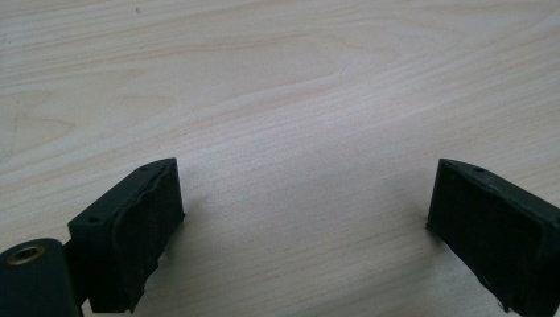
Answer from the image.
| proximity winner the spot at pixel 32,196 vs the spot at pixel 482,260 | the spot at pixel 482,260 |
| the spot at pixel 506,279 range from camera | 6.6 centimetres |
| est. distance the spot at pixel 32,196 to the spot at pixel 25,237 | 1.6 centimetres |
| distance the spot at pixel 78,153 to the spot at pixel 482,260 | 14.7 centimetres |
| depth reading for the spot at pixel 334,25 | 14.9 centimetres |
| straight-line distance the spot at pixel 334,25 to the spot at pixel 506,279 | 13.0 centimetres |
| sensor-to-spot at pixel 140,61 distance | 14.0 centimetres |
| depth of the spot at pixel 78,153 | 11.9 centimetres |
